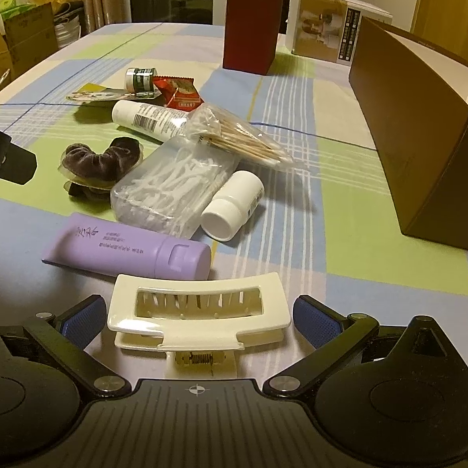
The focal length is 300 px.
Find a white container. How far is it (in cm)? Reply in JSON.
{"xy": [234, 204], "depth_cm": 18.7}
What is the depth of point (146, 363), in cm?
13.9
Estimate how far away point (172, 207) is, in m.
0.18
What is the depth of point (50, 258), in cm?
18.0
